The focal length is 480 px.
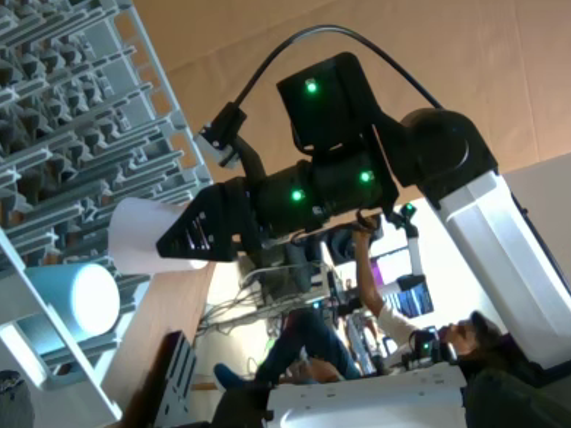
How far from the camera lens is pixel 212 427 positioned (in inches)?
19.61

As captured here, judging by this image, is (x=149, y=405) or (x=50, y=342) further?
(x=149, y=405)

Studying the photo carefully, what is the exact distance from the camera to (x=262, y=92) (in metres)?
0.910

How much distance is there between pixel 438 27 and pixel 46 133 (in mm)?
684

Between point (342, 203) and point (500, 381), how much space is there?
0.313m

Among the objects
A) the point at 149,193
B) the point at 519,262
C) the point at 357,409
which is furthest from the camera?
the point at 149,193

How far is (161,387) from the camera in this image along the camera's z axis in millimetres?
586

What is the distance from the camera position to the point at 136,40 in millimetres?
700

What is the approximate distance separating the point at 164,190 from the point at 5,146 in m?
0.312

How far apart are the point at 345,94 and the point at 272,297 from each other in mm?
3187

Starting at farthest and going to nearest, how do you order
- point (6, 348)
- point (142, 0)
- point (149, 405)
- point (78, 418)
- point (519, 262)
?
point (142, 0)
point (149, 405)
point (519, 262)
point (78, 418)
point (6, 348)

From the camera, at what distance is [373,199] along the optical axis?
15.71 inches

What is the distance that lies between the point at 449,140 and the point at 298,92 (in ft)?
0.394

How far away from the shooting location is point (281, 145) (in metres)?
0.943

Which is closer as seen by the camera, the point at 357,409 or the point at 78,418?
the point at 78,418

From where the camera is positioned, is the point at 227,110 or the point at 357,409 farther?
the point at 357,409

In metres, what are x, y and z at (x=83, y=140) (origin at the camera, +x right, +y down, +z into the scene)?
(-0.264, -0.096, 0.603)

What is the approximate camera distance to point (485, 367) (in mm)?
471

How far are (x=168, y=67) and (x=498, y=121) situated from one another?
628mm

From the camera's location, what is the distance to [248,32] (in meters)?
0.877

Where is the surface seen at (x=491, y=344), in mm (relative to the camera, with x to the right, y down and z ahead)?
(205, 130, 488)

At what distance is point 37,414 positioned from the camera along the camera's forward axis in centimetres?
34.1

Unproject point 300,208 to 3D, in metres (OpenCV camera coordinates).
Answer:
(0.011, -0.005, 0.402)
